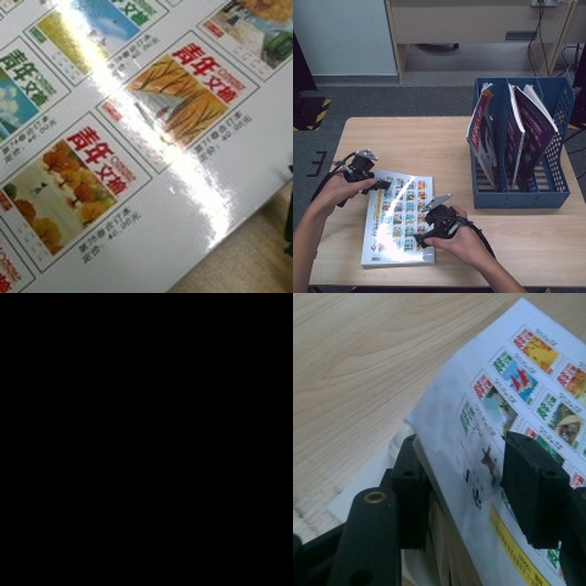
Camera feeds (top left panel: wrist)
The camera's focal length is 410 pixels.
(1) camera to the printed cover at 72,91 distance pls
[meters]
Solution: Roughly 0.103 m from the viewpoint.
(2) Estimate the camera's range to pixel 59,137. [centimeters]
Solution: That's 9.9 cm.
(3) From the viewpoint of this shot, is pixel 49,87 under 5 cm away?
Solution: no
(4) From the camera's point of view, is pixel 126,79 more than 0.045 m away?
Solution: yes
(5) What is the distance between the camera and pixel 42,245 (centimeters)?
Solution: About 9.2 cm from the camera.
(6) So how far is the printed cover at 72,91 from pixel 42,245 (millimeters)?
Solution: Somewhere around 39 mm.
